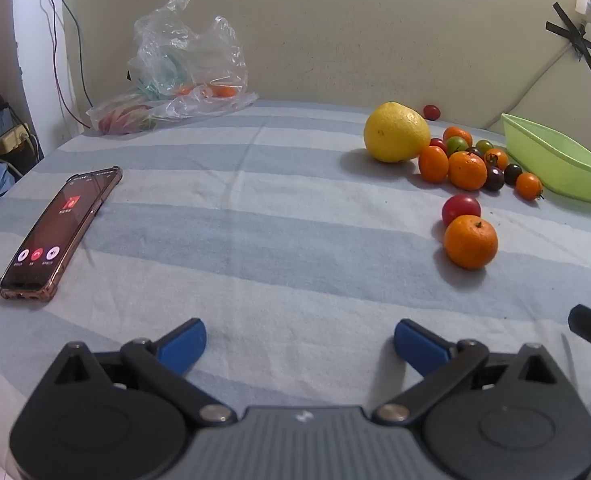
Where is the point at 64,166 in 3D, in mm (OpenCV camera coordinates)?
(-323, -106, 320)

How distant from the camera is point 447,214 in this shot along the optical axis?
19.8cm

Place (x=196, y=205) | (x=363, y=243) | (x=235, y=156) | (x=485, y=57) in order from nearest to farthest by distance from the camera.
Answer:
(x=363, y=243) < (x=196, y=205) < (x=235, y=156) < (x=485, y=57)

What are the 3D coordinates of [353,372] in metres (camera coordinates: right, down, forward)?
(0.027, 0.062, 0.129)

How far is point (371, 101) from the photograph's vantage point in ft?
1.58

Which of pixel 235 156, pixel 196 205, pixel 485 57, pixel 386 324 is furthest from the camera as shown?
pixel 485 57

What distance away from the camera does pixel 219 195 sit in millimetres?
241

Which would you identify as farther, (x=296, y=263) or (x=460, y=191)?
(x=460, y=191)

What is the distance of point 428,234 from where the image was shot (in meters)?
0.20

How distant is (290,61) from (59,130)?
21.54 inches

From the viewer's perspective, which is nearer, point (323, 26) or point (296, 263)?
point (296, 263)

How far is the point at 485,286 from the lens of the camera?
164 mm

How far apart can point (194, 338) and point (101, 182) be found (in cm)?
22.3

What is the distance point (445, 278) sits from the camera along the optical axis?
17.1 centimetres

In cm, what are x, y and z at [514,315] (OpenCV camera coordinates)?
(13.6, 4.6, 14.5)

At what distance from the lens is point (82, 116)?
1.771 ft

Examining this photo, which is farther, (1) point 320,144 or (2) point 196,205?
(1) point 320,144

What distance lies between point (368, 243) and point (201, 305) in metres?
0.11

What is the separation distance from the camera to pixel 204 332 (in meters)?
0.14

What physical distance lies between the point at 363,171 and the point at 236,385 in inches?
8.50

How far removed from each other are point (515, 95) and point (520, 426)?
59.5 cm

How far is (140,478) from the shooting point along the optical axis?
1.35 inches

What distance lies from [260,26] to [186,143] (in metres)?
0.27
